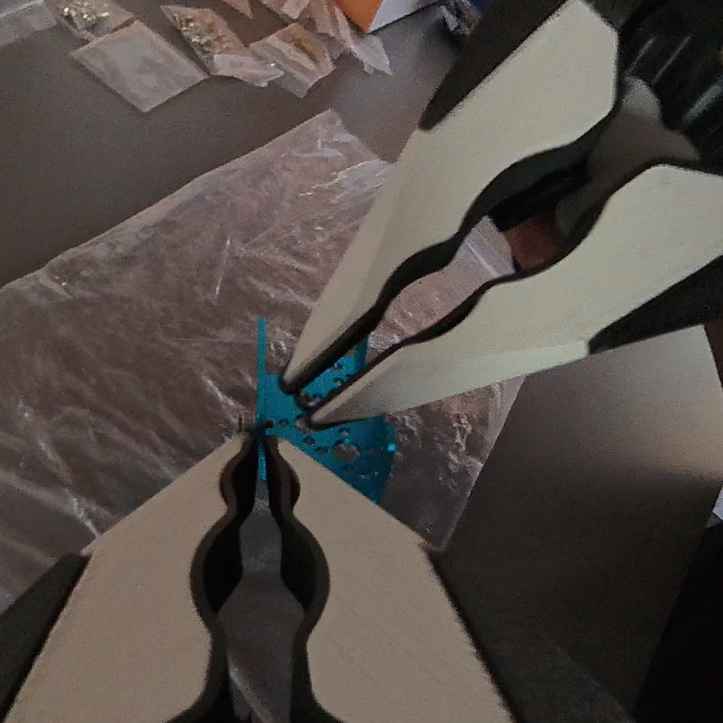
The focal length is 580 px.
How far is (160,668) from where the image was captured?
65mm

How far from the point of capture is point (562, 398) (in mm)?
325

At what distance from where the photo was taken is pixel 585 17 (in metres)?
0.15

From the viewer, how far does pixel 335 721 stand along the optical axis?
61mm

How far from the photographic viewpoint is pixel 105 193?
0.24 meters

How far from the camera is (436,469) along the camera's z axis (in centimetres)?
24.4

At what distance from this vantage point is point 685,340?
1.463ft

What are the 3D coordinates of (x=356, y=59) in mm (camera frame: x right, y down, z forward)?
(-11, -181, 428)

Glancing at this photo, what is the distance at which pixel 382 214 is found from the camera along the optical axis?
148 mm

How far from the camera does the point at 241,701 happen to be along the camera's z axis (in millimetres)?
145
